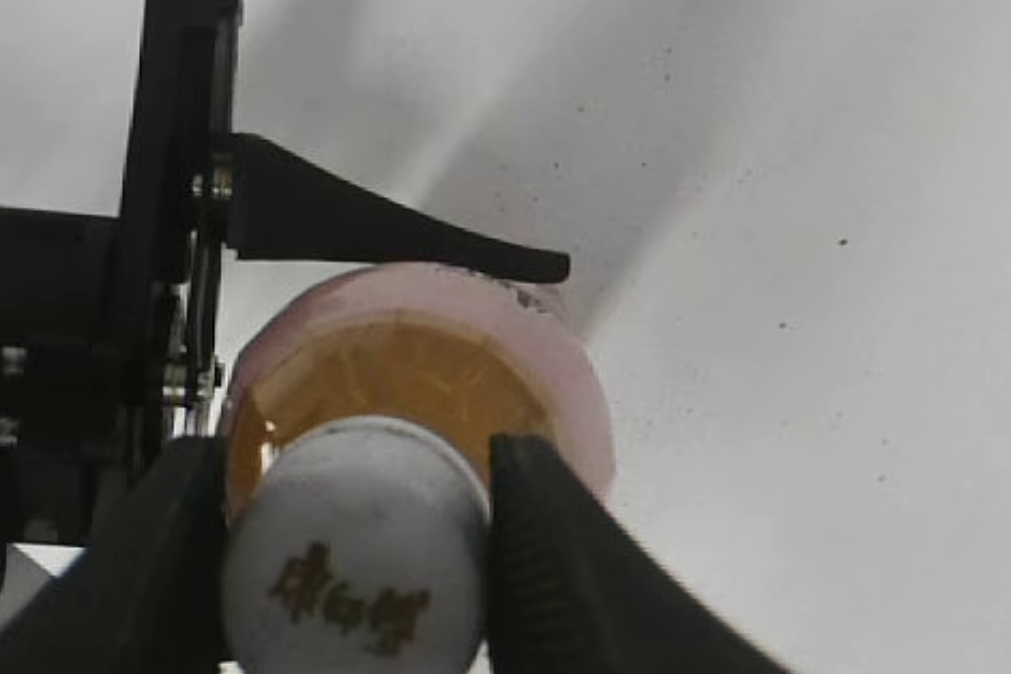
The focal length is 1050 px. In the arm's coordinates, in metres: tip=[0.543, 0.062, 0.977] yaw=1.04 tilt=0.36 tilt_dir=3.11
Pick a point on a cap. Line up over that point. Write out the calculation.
Cap: pixel (350, 602)
Spot straight below the gripper: (362, 517)
Gap right in the picture: about 0.001 m
Gap up in the picture: about -0.005 m
Picture right, in the arm's axes = (cos(yaw), sin(yaw)) = (cos(1.04), sin(1.04)) = (0.506, 0.862)
Picture up, in the arm's axes = (-sin(yaw), cos(yaw)) = (-0.862, 0.506)
Move = gap right * picture right + gap up * picture up = 0.001 * (0.506, 0.862) + (-0.005) * (-0.862, 0.506) = (0.005, -0.002) m
Goal = tip + move = (0.543, 0.062) + (0.005, -0.002) = (0.548, 0.060) m
Distance to move = sqrt(0.005^2 + (-0.002)^2) = 0.005 m
Lined up before the move (within 0.02 m)? 0.005 < 0.02, so yes
